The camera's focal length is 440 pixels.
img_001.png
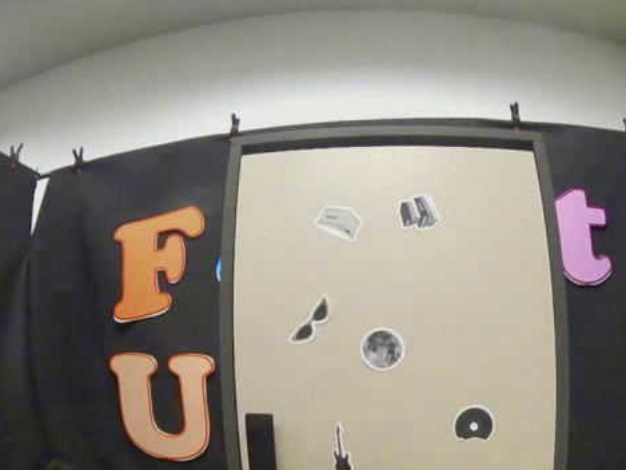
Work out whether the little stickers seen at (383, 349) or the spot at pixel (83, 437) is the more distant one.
spot at pixel (83, 437)

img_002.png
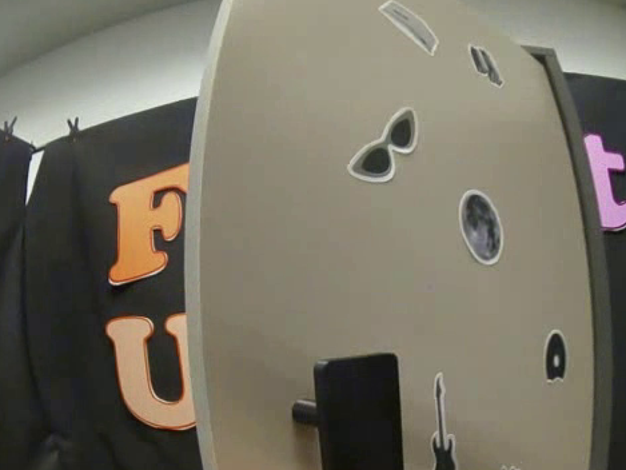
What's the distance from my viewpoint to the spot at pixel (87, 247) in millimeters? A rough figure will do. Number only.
987

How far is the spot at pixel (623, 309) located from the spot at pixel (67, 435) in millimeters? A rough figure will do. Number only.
1330

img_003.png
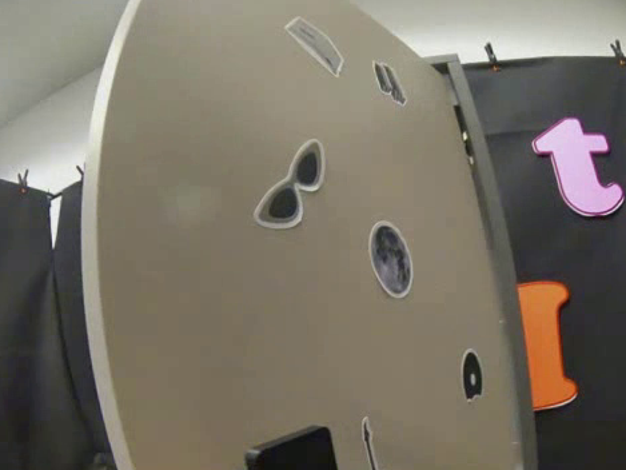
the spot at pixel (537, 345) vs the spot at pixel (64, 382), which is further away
spot at pixel (64, 382)

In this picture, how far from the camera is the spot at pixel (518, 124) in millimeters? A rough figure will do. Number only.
972

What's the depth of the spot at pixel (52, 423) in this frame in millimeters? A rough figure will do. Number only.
900

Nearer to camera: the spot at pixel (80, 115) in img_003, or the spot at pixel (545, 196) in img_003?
spot at pixel (545, 196) in img_003

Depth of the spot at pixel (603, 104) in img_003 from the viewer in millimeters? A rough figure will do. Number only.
892

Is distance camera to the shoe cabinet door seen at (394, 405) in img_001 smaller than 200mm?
nope

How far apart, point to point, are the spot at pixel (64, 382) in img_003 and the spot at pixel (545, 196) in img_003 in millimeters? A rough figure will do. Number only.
1335

